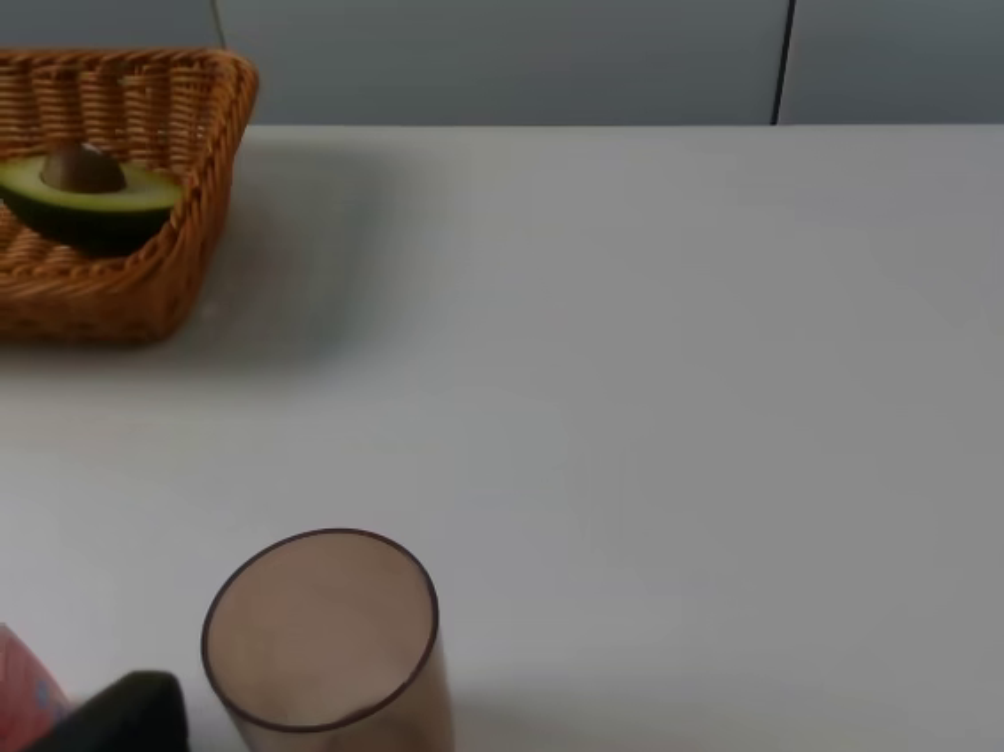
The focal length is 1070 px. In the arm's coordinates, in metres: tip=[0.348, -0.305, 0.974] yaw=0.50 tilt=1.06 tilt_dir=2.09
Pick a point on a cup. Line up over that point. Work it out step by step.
Cup: at (329, 683)
Spot straight below the gripper: below the picture
Gap right in the picture ≈ -0.095 m
Gap up in the picture ≈ 0.114 m
Picture right, in the arm's axes = (cos(yaw), sin(yaw)) = (cos(0.50), sin(0.50)) = (0.878, 0.479)
Picture up, in the arm's axes = (-sin(yaw), cos(yaw)) = (-0.479, 0.878)
Move = gap right × picture right + gap up × picture up = -0.095 × (0.878, 0.479) + 0.114 × (-0.479, 0.878) = (-0.138, 0.055) m
New position = tip + move = (0.348, -0.305) + (-0.138, 0.055) = (0.210, -0.250) m
Length of the move = √((-0.138)² + 0.055²) = 0.149 m
Lined up before moving (within 0.02 m)? 0.149 ≥ 0.02, so no
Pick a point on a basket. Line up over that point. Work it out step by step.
Basket: at (178, 266)
Spot straight below the gripper: below the picture
Gap right in the picture ≈ -0.185 m
Gap up in the picture ≈ 0.311 m
Picture right, in the arm's axes = (cos(yaw), sin(yaw)) = (cos(0.50), sin(0.50)) = (0.878, 0.479)
Picture up, in the arm's axes = (-sin(yaw), cos(yaw)) = (-0.479, 0.878)
Move = gap right × picture right + gap up × picture up = -0.185 × (0.878, 0.479) + 0.311 × (-0.479, 0.878) = (-0.311, 0.184) m
New position = tip + move = (0.348, -0.305) + (-0.311, 0.184) = (0.037, -0.121) m
Length of the move = √((-0.311)² + 0.184²) = 0.361 m
Lined up before moving (within 0.02 m)? 0.361 ≥ 0.02, so no
